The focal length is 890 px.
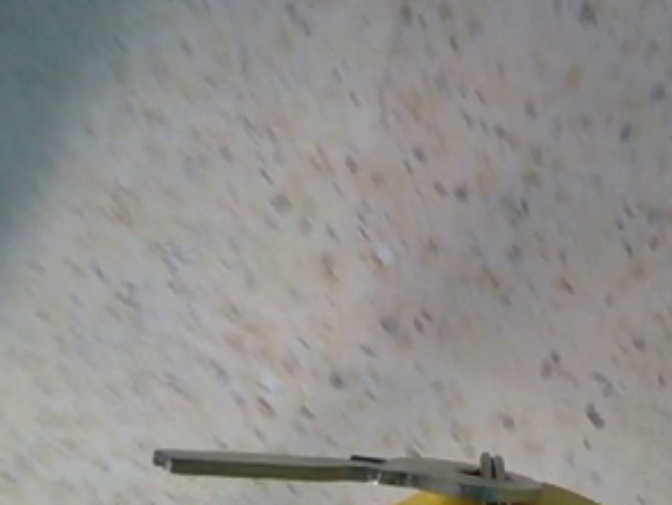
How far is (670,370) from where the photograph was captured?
5.43 inches

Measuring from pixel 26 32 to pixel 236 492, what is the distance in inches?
5.54

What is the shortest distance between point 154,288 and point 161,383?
0.073 ft

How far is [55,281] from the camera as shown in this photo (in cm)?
24.7

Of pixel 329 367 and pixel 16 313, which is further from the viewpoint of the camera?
pixel 16 313

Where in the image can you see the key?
(326, 467)

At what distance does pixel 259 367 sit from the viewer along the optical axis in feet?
0.65

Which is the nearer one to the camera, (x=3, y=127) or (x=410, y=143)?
(x=410, y=143)

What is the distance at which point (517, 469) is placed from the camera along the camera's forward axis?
157 millimetres

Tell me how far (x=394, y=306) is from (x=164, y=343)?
0.07 meters

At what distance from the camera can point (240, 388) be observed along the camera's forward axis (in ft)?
0.66

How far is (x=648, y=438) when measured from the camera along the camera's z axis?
14.0 cm

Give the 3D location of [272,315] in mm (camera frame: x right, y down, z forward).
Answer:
(-13, 13, 196)

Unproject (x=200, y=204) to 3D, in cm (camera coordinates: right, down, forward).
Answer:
(-3.0, -1.1, 21.1)

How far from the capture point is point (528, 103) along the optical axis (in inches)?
6.10

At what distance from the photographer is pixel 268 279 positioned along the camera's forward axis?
0.645 ft

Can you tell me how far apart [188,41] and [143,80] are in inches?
0.70

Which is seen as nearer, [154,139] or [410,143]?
[410,143]
